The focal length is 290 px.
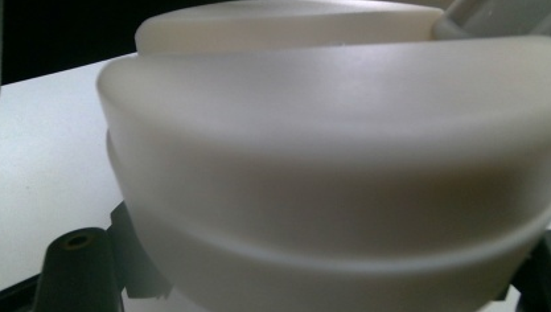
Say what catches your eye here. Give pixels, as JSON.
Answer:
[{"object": "white rounded container", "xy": [327, 161]}]

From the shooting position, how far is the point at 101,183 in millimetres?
192

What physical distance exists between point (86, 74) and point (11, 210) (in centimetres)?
25.2

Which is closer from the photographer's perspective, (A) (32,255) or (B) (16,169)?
(A) (32,255)

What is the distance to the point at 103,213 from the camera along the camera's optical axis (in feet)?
0.558

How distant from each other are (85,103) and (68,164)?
0.362 ft

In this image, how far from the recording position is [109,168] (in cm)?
20.6

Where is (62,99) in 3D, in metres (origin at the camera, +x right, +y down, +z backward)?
(-0.225, -0.060, -0.302)

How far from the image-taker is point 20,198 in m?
0.180

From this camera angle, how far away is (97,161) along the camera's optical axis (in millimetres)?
211

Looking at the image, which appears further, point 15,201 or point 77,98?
point 77,98

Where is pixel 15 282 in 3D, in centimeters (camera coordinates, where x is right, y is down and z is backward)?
(-12.2, 5.9, -13.5)

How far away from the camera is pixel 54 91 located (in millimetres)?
318

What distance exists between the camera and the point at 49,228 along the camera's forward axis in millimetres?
161

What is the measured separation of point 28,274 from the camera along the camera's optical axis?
138mm

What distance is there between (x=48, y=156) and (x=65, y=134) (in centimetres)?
3.4

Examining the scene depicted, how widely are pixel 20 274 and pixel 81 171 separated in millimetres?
81
